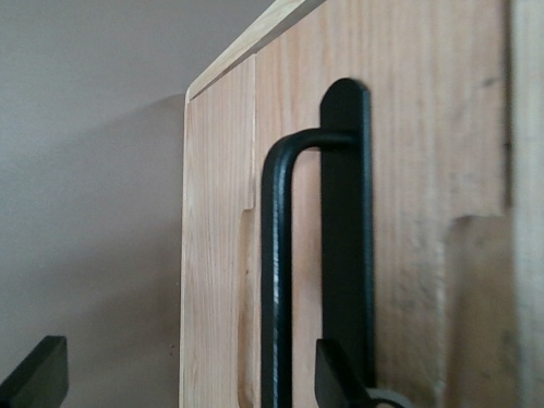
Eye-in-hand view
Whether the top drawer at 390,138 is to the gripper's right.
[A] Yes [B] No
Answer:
[A]
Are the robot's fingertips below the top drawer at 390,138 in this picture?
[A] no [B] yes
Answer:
[B]
